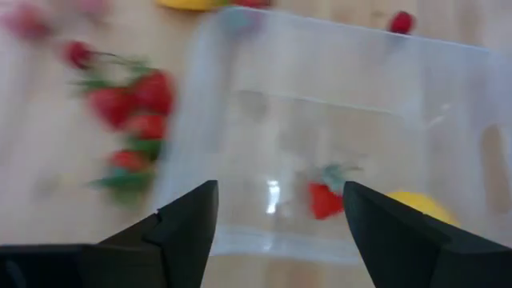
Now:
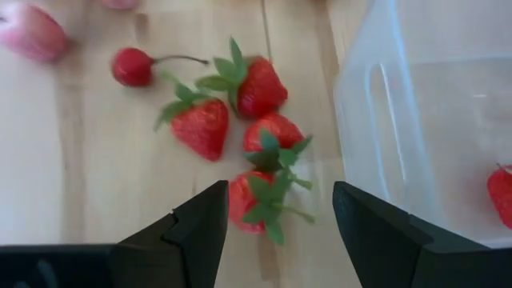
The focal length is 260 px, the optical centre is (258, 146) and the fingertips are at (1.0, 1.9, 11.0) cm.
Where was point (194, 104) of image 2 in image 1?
[106, 87]
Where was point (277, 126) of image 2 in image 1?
[148, 123]
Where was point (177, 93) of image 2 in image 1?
[101, 76]
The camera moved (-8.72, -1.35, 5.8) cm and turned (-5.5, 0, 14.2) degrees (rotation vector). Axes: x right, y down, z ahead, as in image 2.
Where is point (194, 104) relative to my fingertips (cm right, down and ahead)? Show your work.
Same point in image 1: (106, 87)
Lens distortion: small
With the camera's turn undone = (106, 87) rotated by (5.5, 0, -14.2) degrees = (90, 101)
Disparity in x = 90 - 194 = -104 px
Pixels from centre = 90 - 258 = -168 px
Depth = (focal length * move right - pixels from centre * move ahead) / disparity = (260 * (-8.72) - (-168) * 5.8) / (-104) = (-2267.2 - (-974.4)) / (-104) = -1292.8 / (-104) = 12.4 cm
Right of the camera = (x - centre x) * depth / focal length = (194 - 258) * 12.4 / 260 = -3.1 cm
Down from the camera = (y - centre y) * depth / focal length = (104 - 146) * 12.4 / 260 = -2.0 cm
From the fingertips = (right, down, depth) - fingertips = (-3.1, -2.0, 12.4) - (1.0, 1.9, 11.0) = (-4.1, -3.9, 1.4) cm
Between the fingers? no
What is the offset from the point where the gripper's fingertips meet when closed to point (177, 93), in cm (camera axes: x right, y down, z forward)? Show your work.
Same point in image 1: (101, 76)
Lens distortion: small
With the camera's turn undone = (101, 76) rotated by (5.5, 0, -14.2) degrees = (82, 91)
Disparity in x = 82 - 177 = -95 px
Pixels from centre = 82 - 258 = -176 px
Depth = (focal length * move right - pixels from centre * move ahead) / disparity = (260 * (-8.72) - (-176) * 5.8) / (-95) = (-2267.2 - (-1020.8)) / (-95) = -1246.4 / (-95) = 13.1 cm
Right of the camera = (x - centre x) * depth / focal length = (177 - 258) * 13.1 / 260 = -4.1 cm
Down from the camera = (y - centre y) * depth / focal length = (93 - 146) * 13.1 / 260 = -2.7 cm
From the fingertips = (right, down, depth) - fingertips = (-4.1, -2.7, 13.1) - (1.0, 1.9, 11.0) = (-5.1, -4.6, 2.1) cm
Between the fingers? no
